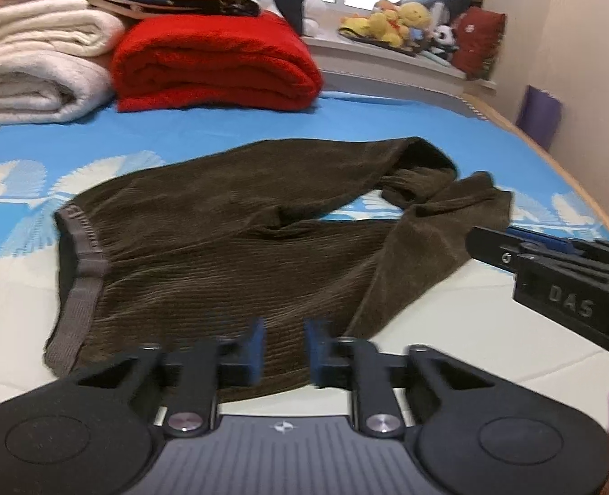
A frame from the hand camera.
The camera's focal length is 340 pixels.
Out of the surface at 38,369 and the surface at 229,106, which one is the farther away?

The surface at 229,106.

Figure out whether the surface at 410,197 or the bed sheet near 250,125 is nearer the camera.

The surface at 410,197.

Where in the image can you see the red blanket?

214,63

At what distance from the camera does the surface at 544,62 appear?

Roughly 115.6 cm.

